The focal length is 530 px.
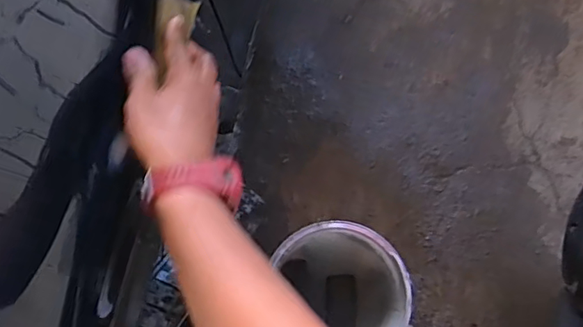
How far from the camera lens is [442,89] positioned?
1450mm

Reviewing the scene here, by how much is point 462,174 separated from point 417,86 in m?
0.271

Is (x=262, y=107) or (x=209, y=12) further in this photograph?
(x=262, y=107)

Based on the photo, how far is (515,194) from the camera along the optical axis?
4.614ft

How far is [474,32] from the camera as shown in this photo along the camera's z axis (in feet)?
4.865

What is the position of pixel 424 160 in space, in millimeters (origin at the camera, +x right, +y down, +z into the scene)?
(361, -9, 1423)

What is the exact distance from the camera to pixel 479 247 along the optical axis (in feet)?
4.541

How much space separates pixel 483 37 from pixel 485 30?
0.023m

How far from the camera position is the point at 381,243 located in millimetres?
1102

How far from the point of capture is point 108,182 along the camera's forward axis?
0.557 m

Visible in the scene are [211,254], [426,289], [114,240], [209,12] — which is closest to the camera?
[211,254]

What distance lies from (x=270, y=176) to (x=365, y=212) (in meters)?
0.270

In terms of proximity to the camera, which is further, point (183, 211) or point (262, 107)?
point (262, 107)

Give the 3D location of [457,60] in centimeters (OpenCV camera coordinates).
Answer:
(47.2, -29.3, 147.3)

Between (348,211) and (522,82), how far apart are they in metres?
0.616

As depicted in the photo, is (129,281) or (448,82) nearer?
(129,281)

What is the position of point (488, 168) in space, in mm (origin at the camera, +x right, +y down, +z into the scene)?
(531, 12, 1401)

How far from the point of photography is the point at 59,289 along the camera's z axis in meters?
0.565

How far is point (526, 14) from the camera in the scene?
4.885 ft

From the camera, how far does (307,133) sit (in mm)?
1425

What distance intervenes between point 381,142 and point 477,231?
0.344m

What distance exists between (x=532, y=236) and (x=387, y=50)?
639 mm

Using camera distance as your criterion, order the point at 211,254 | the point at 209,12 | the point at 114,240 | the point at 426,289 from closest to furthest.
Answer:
the point at 211,254, the point at 114,240, the point at 209,12, the point at 426,289
